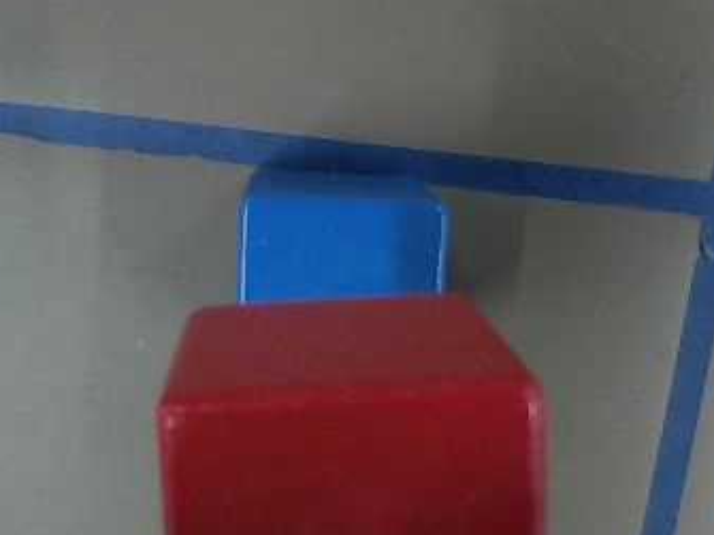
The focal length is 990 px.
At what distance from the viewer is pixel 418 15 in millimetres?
273

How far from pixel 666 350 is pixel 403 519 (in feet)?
0.623

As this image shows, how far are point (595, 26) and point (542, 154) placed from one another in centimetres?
3.7

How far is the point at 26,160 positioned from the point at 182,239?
0.161 ft

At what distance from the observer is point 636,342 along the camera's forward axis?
29.7 cm

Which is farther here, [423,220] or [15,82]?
[15,82]

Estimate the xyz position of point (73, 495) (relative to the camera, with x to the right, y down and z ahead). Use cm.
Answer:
(-8.5, 6.9, 29.4)

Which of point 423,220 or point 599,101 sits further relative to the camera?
point 599,101

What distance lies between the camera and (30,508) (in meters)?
0.293

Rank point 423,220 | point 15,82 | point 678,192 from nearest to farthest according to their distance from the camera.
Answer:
point 423,220 → point 15,82 → point 678,192

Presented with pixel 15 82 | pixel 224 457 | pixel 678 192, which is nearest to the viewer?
pixel 224 457

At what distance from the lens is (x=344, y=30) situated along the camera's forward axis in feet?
0.893

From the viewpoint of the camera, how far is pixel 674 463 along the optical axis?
0.306m

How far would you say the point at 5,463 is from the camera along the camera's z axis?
29.0cm

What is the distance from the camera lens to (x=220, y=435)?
125 millimetres

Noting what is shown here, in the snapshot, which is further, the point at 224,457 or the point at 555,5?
the point at 555,5

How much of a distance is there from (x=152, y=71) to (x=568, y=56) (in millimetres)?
115

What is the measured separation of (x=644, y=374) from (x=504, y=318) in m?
0.045

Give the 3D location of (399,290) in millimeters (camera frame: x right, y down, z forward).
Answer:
(10, 6, 237)

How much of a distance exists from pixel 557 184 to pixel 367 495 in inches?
6.90

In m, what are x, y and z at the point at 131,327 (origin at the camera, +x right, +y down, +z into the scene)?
(-0.066, 0.017, 0.284)

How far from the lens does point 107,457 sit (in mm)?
292

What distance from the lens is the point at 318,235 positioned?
0.766 ft
